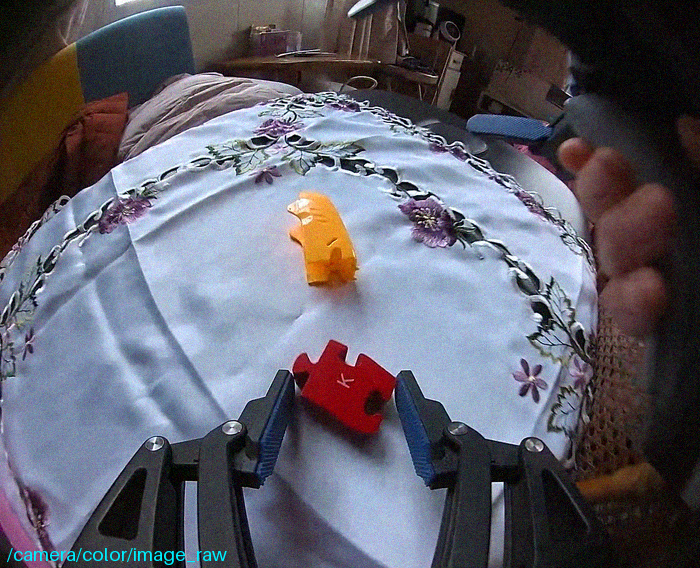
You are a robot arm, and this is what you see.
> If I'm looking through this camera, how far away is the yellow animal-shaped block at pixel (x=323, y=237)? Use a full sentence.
Looking through the camera, the yellow animal-shaped block at pixel (x=323, y=237) is about 14.8 cm away.
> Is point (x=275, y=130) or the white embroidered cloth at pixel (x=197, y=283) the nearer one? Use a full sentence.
Between the white embroidered cloth at pixel (x=197, y=283) and point (x=275, y=130), the nearer to the camera turns out to be the white embroidered cloth at pixel (x=197, y=283).
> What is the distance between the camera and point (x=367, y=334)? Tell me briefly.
Point (x=367, y=334) has a depth from the camera of 14.2 cm.
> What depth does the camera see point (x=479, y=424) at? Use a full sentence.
The estimated depth of point (x=479, y=424) from the camera is 11.8 cm.
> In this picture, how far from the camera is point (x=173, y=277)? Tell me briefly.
Looking through the camera, point (x=173, y=277) is about 14.6 cm away.
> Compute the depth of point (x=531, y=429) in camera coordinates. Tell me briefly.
Point (x=531, y=429) lies at roughly 11.6 cm from the camera.
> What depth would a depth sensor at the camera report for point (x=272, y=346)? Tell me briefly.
Point (x=272, y=346) has a depth from the camera of 13.2 cm.
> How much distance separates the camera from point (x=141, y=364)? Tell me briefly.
In camera coordinates, point (x=141, y=364) has a depth of 11.4 cm.
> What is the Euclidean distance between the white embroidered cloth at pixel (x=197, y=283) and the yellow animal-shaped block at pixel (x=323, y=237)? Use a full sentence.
In the real scene, the white embroidered cloth at pixel (x=197, y=283) and the yellow animal-shaped block at pixel (x=323, y=237) are separated by 8.1 cm, point to point.
